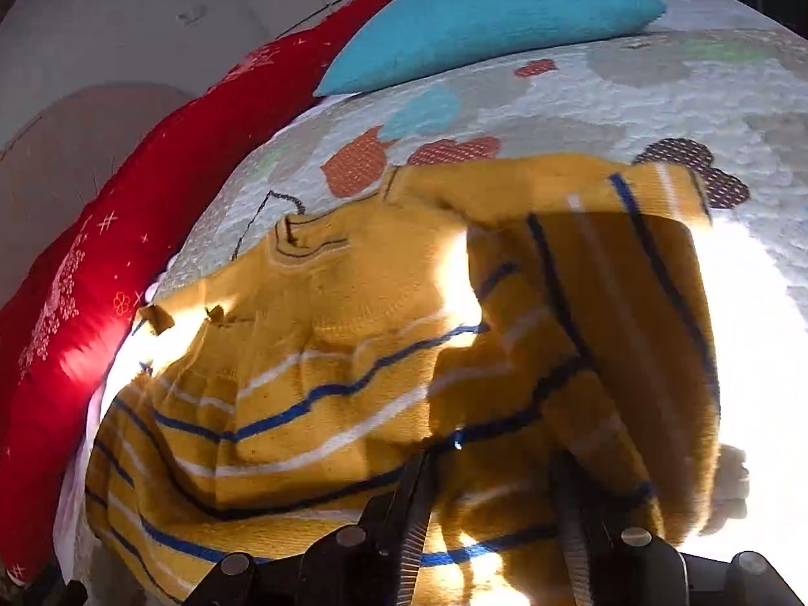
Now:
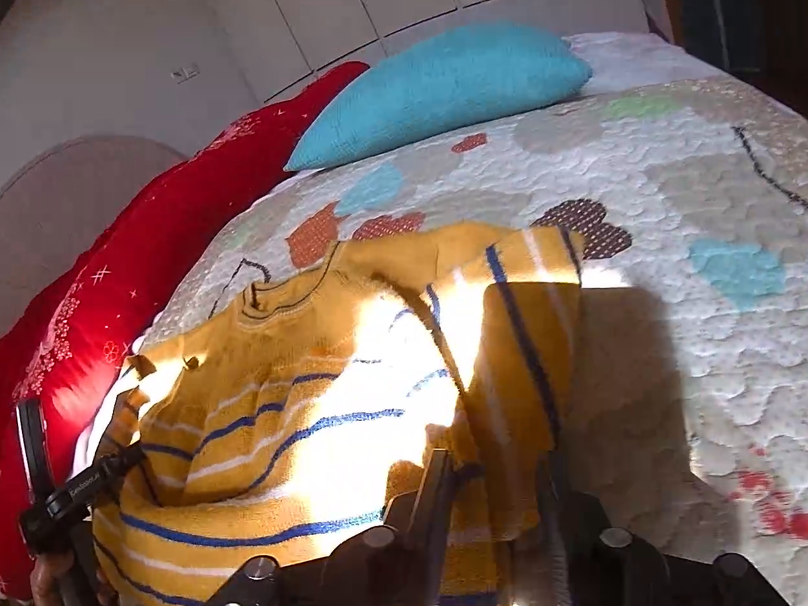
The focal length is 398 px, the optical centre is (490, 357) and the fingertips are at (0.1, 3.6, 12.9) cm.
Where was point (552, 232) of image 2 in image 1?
[676, 168]
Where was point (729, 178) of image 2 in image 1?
out of view
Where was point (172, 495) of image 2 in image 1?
[200, 488]
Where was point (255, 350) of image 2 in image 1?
[297, 298]
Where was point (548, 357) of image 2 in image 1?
[698, 309]
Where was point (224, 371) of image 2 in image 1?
[260, 327]
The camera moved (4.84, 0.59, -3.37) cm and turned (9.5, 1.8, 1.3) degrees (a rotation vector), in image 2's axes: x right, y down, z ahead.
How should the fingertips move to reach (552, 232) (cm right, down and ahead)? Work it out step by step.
Match in image 1: (676, 168)
Lens distortion: too large to triangulate
Estimated depth ≈ 20.3 cm
Right of the camera ≈ 3.3 cm
Down from the camera ≈ -6.7 cm
Offset = (right, down, depth) − fingertips = (3.3, -6.7, 20.3) − (0.1, 3.6, 12.9) = (3.2, -10.3, 7.4) cm
Between the fingers? no
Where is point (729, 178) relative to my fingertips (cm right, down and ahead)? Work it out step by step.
Match in image 1: out of view, so can't triangulate
Estimated depth ≈ 21.9 cm
Right of the camera ≈ 16.7 cm
Down from the camera ≈ -12.5 cm
Offset = (right, down, depth) − fingertips = (16.7, -12.5, 21.9) − (0.1, 3.6, 12.9) = (16.6, -16.1, 9.0) cm
Between the fingers? no
